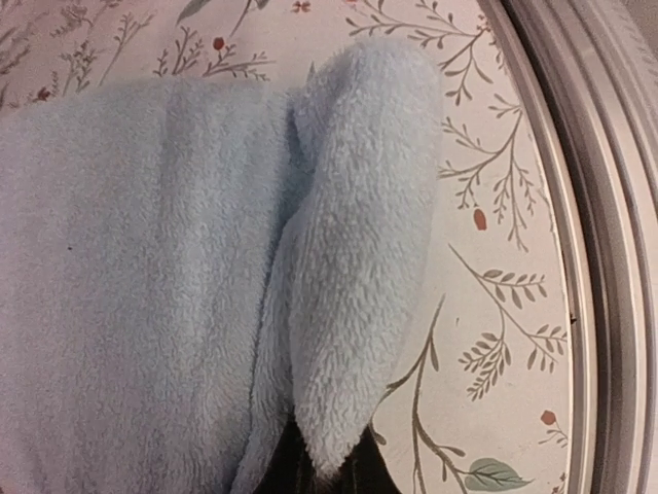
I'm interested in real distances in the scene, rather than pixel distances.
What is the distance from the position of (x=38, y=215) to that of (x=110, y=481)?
102 millimetres

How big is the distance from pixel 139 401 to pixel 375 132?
4.14 inches

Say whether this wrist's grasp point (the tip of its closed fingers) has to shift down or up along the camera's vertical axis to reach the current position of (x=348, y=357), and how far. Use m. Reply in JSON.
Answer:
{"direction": "up", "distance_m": 0.027}

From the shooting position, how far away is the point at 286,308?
0.320 ft

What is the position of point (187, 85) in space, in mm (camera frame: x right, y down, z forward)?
(-53, -59, 118)

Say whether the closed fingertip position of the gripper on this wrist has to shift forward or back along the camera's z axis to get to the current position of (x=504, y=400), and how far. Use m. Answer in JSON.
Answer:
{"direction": "forward", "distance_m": 0.018}

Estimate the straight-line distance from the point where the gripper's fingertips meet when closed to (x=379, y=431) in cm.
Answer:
2.7

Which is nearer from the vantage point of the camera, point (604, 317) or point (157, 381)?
point (157, 381)

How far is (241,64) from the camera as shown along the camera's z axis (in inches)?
5.35

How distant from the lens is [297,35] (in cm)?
14.1

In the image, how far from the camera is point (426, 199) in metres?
0.08

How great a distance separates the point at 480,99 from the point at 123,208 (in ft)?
0.50

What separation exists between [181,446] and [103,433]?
31mm

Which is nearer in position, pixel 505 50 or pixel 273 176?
pixel 273 176

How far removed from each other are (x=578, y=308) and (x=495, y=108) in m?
0.10

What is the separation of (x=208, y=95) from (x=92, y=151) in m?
0.05

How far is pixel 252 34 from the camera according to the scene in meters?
0.14

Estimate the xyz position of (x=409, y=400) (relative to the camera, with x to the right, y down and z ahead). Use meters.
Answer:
(0.029, 0.055, 0.111)

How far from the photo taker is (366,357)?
7.1cm

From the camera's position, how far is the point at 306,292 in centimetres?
7.7

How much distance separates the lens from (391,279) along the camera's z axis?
0.243ft

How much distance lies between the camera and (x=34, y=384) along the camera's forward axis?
9.1 cm

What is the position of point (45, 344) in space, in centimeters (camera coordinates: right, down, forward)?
(-10.0, 3.7, 9.4)

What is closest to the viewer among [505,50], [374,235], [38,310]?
[374,235]

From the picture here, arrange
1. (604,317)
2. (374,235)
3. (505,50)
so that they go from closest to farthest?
(374,235) < (604,317) < (505,50)

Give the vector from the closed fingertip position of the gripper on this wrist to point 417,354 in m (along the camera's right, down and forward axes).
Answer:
(0.032, -0.013, 0.021)

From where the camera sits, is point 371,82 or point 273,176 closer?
point 371,82
